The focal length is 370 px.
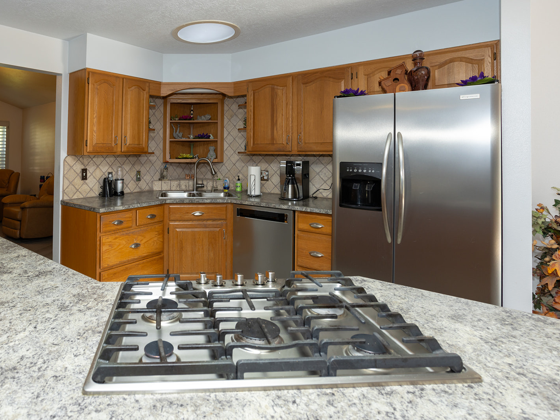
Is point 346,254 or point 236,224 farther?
point 236,224

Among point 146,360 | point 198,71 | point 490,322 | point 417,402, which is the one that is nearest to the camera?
point 417,402

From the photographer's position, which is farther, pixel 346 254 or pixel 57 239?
pixel 57 239

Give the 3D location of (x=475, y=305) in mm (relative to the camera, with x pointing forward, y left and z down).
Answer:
(1032, -537, 262)

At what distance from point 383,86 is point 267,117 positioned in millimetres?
1268

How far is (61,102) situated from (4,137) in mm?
6490

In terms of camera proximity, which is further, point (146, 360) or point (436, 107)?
point (436, 107)

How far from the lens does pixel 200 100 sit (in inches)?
160

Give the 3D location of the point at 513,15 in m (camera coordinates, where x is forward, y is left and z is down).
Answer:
(2.18, -1.35, -1.12)

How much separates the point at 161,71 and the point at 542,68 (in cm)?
337

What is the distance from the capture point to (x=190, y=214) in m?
3.54

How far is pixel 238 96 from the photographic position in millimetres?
4076

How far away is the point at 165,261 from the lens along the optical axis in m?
3.57

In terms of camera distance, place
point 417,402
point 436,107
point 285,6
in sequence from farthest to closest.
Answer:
point 285,6, point 436,107, point 417,402

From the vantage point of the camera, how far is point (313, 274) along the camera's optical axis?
1255 millimetres

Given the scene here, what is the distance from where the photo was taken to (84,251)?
10.4 feet

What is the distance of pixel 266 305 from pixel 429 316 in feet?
1.38

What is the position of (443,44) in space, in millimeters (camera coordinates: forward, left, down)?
(2723, -1186, -1199)

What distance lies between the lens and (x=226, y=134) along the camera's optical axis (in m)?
4.28

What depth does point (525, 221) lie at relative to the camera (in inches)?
84.7

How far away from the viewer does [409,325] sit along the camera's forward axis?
0.80m

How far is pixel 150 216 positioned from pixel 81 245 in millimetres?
627

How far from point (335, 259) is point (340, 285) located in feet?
4.88
